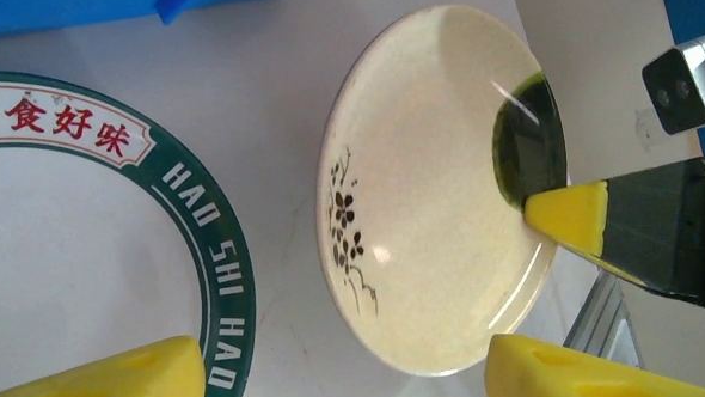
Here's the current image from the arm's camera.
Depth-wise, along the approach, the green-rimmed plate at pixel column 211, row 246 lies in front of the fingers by 11.1 centimetres.
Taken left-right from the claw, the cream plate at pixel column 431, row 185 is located 4.1 centimetres to the right.
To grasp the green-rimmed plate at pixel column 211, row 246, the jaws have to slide left.
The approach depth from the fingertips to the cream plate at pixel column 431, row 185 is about 12.4 centimetres.
